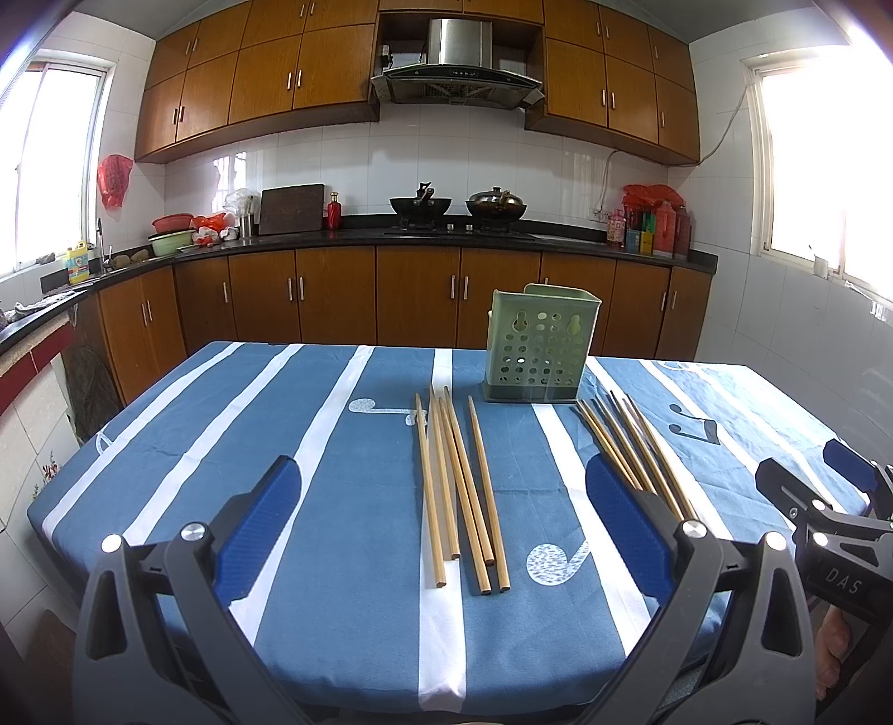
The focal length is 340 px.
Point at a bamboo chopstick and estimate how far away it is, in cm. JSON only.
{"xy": [475, 424], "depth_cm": 38.0}
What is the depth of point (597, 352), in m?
1.73
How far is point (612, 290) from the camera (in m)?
1.59
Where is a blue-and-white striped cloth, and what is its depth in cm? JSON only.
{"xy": [345, 615], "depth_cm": 17.1}
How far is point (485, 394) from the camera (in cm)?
44.5
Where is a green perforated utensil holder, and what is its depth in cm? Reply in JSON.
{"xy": [541, 330], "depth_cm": 39.7}
